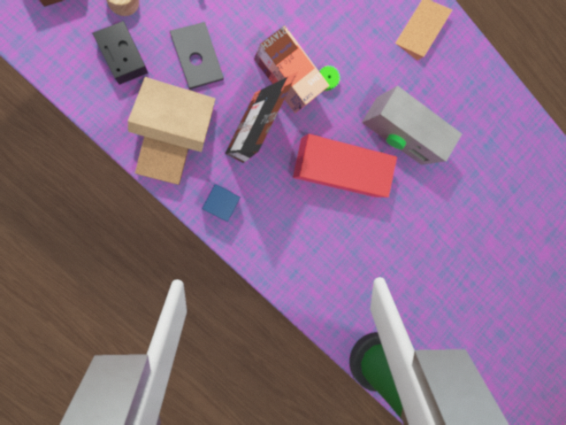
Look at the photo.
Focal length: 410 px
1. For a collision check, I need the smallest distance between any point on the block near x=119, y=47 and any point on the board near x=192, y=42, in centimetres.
5cm
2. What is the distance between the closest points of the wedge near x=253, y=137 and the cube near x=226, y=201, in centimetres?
5cm
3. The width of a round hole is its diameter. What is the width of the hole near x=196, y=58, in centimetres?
2cm
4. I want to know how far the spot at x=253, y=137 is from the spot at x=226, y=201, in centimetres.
11cm
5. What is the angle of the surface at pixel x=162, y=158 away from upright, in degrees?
90 deg
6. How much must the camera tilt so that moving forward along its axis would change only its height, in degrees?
12 deg
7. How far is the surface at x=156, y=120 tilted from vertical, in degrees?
61 deg
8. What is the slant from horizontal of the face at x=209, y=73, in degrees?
0 deg
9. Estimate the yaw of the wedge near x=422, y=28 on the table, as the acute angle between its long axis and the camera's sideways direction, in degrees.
57 deg
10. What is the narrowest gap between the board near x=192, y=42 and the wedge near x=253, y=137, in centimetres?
5cm
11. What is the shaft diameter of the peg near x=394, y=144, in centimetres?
3cm
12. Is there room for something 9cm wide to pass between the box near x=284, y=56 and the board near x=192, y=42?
No
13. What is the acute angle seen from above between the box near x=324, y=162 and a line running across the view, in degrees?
12 deg
